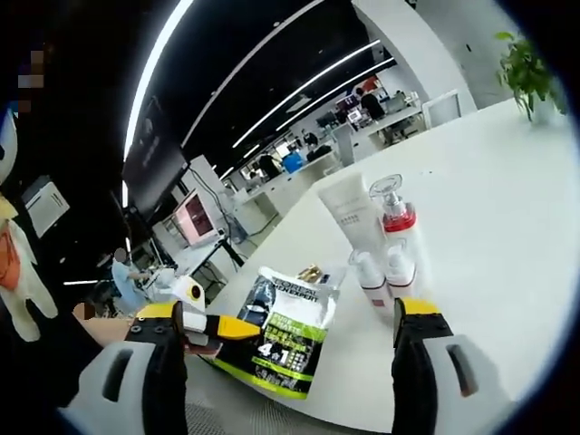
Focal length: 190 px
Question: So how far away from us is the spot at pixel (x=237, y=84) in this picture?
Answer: 2843 mm

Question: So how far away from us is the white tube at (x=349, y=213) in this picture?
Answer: 218 mm

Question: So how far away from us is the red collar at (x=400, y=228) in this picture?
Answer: 177 mm

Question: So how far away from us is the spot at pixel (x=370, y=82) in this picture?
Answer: 4050 mm

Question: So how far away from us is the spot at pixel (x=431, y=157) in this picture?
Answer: 515 mm

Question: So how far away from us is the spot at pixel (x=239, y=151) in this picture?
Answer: 5400 mm

